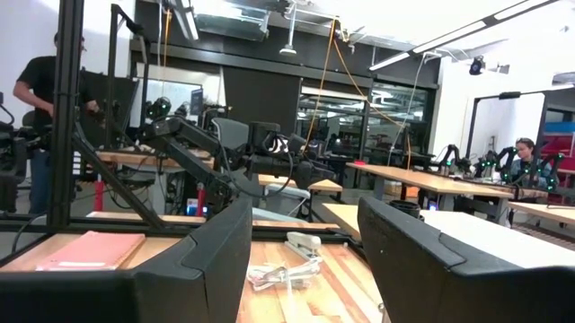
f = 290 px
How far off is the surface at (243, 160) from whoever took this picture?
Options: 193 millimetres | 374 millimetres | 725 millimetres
725 millimetres
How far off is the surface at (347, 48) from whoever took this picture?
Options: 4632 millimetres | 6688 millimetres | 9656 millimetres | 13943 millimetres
4632 millimetres
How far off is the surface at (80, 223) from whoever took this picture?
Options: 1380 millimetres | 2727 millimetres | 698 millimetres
698 millimetres
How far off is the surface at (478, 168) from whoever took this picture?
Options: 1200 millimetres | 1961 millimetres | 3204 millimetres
3204 millimetres
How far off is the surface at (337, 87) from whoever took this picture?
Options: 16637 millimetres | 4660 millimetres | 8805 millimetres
4660 millimetres
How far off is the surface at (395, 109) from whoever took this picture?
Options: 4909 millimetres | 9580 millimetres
4909 millimetres
